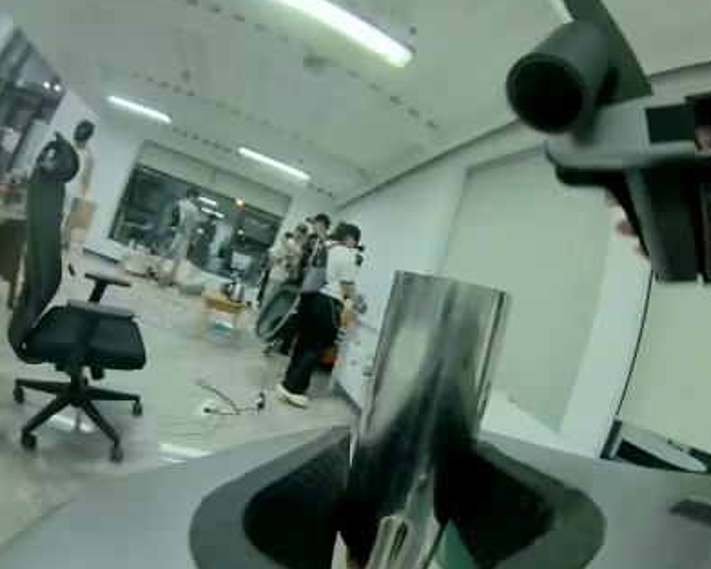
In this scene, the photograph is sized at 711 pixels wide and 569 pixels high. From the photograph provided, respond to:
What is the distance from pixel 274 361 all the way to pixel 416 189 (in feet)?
8.313

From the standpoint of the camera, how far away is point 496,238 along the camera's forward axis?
80.55 inches

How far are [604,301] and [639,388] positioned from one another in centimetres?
49.0

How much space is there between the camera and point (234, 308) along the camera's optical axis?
2914 mm

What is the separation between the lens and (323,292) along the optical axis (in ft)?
6.881

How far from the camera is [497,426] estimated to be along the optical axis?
103.3 cm

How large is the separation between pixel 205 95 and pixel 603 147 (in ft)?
15.632

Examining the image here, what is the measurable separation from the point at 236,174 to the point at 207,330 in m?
2.967

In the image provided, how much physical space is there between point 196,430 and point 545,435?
1728mm

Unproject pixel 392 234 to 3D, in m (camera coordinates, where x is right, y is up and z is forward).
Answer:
(0.454, 0.624, 3.347)

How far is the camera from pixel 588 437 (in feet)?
2.944

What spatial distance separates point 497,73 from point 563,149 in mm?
2414

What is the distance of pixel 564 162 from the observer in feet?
0.382

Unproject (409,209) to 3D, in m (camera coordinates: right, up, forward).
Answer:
(0.631, 0.915, 3.195)

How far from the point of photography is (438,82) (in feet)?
6.624

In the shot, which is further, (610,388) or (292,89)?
(292,89)

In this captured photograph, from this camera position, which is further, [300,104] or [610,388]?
[300,104]

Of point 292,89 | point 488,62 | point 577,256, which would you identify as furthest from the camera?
point 292,89

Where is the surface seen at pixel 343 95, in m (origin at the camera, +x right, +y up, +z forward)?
(-0.155, 1.820, 2.362)

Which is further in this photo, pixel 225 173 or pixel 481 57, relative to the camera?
pixel 225 173

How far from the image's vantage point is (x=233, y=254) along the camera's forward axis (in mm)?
4728

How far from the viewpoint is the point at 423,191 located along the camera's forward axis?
303.3 centimetres

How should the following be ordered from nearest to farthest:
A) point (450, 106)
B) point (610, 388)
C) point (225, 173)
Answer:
1. point (610, 388)
2. point (450, 106)
3. point (225, 173)
